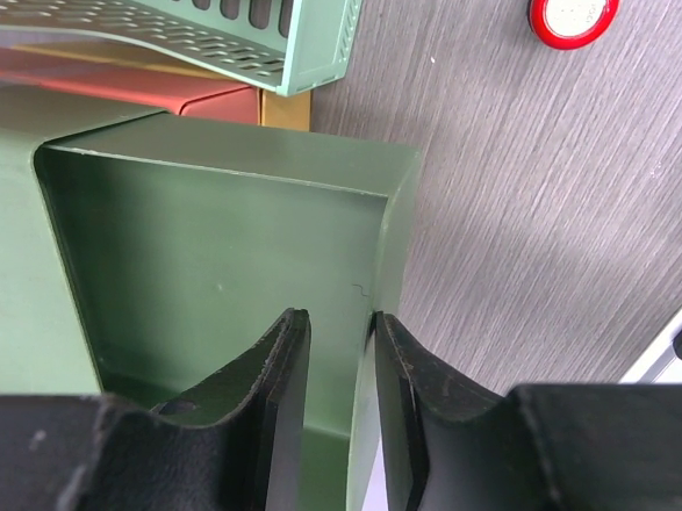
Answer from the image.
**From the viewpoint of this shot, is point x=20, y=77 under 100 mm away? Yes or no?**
no

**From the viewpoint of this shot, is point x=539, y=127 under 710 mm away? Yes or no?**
yes

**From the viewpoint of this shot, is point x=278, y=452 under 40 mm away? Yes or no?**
no

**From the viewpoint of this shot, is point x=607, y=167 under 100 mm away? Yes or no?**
no

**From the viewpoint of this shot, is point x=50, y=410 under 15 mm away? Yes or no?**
no

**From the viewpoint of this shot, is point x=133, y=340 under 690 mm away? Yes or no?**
yes

